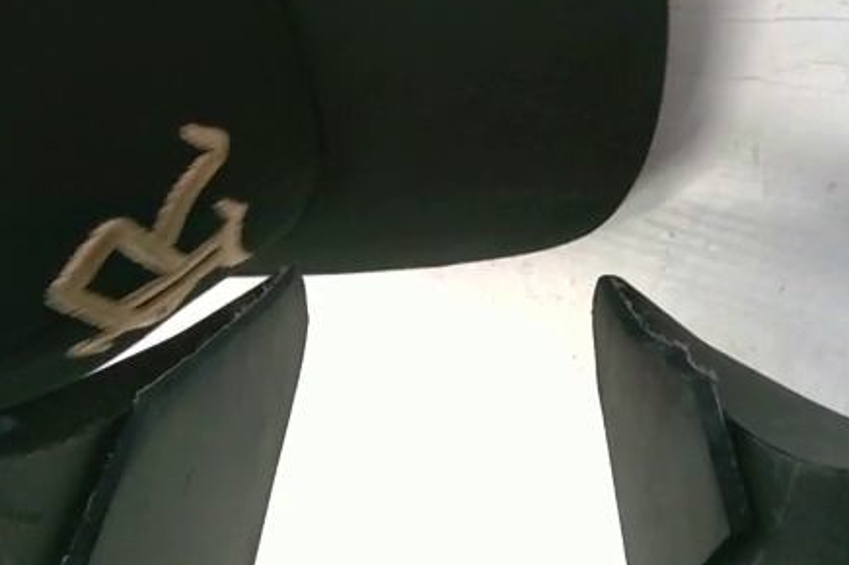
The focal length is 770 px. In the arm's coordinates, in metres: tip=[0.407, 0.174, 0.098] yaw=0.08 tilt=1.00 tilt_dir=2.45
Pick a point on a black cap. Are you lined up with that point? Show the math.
Black cap: at (226, 0)
Where the gripper would land, going straight down: (684, 220)
Error right in the picture ≈ -0.026 m
Error up in the picture ≈ 0.054 m
Picture right, in the arm's axes = (cos(yaw), sin(yaw)) = (cos(0.08), sin(0.08)) = (0.997, 0.080)
Picture up, in the arm's axes = (-sin(yaw), cos(yaw)) = (-0.080, 0.997)
Move = error right × picture right + error up × picture up = -0.026 × (0.997, 0.080) + 0.054 × (-0.080, 0.997) = (-0.030, 0.052) m
Target = tip + move = (0.407, 0.174) + (-0.030, 0.052) = (0.377, 0.226) m
Distance to move = √((-0.030)² + 0.052²) = 0.060 m
Lined up (within 0.02 m)? 0.060 ≥ 0.02, so no
